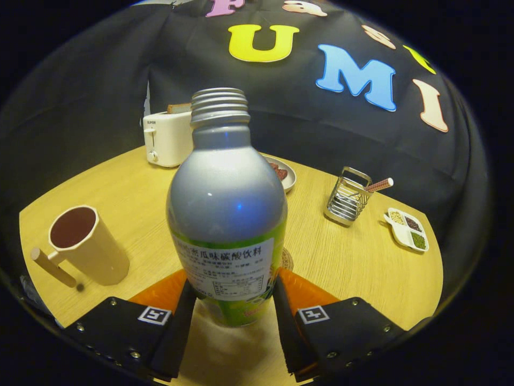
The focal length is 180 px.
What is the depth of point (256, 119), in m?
0.621
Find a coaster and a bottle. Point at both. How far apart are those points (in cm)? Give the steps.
Coaster: at (287, 259), depth: about 20.4 cm
Bottle: at (227, 214), depth: about 6.8 cm
Offset across the image: about 10.4 cm
Depth offset = 20.4 - 6.8 = 13.6 cm
Total distance = sqrt(offset across the image^2 + depth offset^2) = sqrt(10.4^2 + 13.6^2) = 17.1 cm
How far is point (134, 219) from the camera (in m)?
0.296
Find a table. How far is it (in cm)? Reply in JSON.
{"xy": [361, 268], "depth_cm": 20.5}
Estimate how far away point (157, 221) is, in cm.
29.4
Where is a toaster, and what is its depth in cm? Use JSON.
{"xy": [167, 138], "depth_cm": 41.1}
